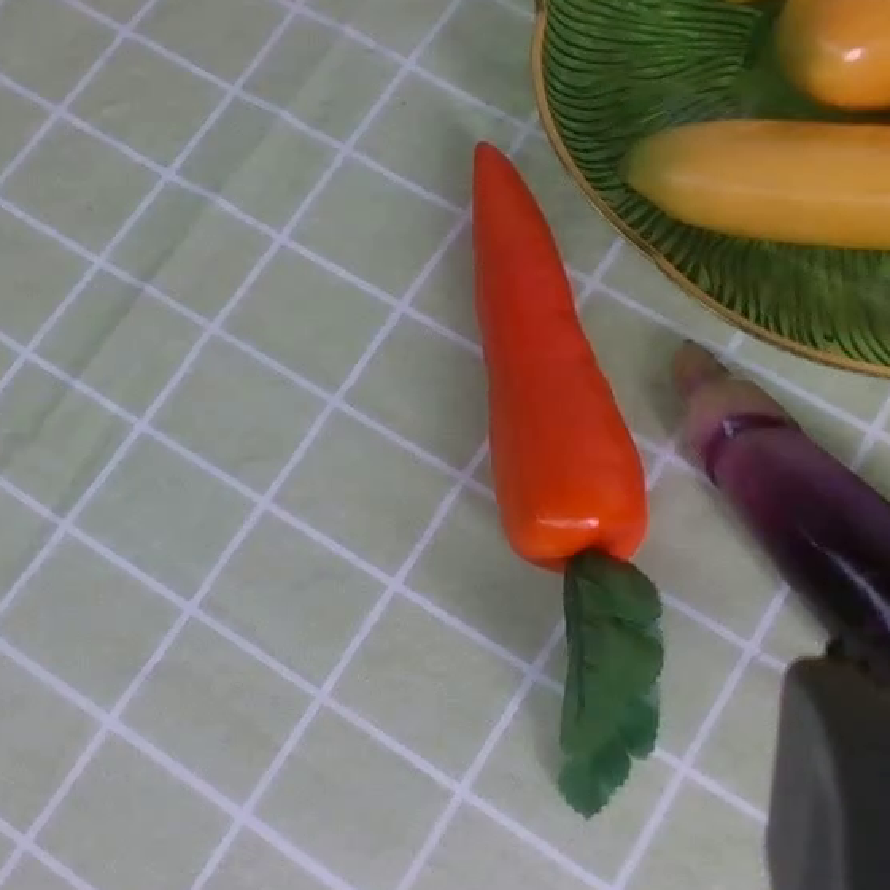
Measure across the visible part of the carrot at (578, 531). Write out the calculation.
Actual size ~ 19.6 cm
Opposite edges: (507, 159), (626, 779)
Size in pixels = sqrt((626 - 507)**2 + (779 - 159)**2) = 631 px
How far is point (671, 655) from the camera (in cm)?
41.6
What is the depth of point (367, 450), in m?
0.449
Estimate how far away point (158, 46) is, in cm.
51.5
